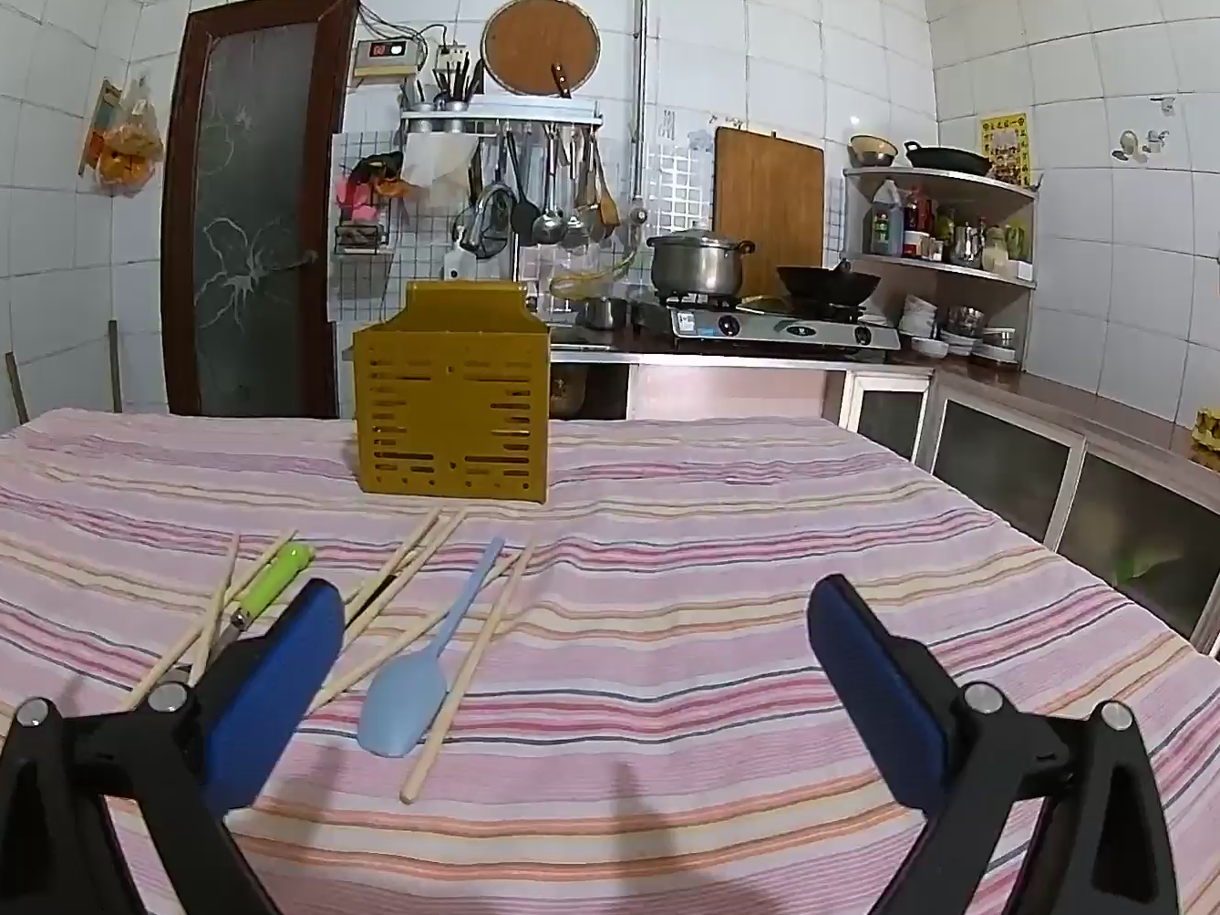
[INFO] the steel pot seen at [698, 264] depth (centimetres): 136
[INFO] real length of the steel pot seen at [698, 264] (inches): 9
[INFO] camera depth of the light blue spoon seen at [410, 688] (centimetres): 22
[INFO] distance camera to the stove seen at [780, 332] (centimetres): 133
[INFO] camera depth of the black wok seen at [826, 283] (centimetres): 143
